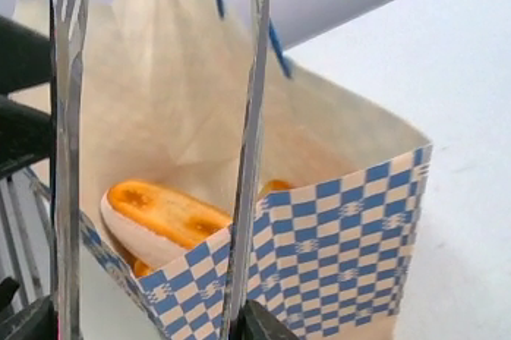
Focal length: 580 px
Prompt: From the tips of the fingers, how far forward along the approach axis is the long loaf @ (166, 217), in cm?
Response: 24.1

